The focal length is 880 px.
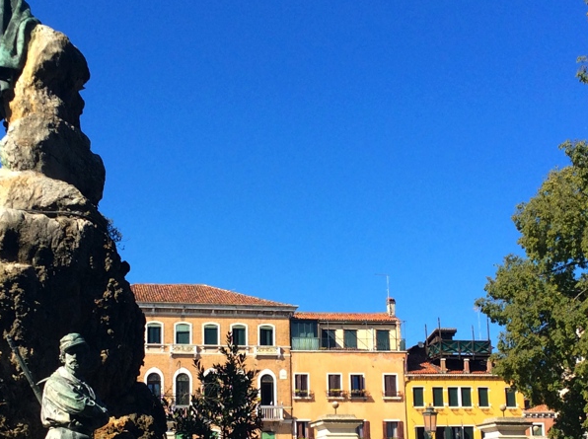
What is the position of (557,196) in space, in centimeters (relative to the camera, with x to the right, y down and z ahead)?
(930, -77, 3185)

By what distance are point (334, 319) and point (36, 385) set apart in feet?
134

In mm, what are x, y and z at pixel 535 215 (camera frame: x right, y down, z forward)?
(8842, -117, 33034)

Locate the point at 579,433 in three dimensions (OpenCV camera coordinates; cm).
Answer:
(983, 739, 3057)

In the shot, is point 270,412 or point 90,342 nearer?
point 90,342

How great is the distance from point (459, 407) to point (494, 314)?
14658mm

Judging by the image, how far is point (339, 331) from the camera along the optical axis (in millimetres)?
47578

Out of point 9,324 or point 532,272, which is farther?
point 532,272

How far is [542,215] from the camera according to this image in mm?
32490

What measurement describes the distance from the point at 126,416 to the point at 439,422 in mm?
40570

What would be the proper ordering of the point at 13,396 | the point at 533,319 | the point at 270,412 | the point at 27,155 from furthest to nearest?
the point at 270,412 → the point at 533,319 → the point at 27,155 → the point at 13,396

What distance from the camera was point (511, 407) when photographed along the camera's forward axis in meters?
47.3

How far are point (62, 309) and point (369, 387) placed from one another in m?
40.0

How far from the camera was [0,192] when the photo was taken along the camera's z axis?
8.23 metres

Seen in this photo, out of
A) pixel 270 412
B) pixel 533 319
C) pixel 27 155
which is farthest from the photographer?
pixel 270 412

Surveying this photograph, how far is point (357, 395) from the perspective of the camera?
4604cm

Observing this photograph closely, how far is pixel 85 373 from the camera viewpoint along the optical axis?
25.0 ft

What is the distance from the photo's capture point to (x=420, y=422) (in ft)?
154

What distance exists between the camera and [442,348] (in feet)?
162

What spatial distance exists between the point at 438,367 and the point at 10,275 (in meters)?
43.5

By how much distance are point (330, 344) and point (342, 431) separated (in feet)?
82.9

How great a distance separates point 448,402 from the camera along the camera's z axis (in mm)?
47031
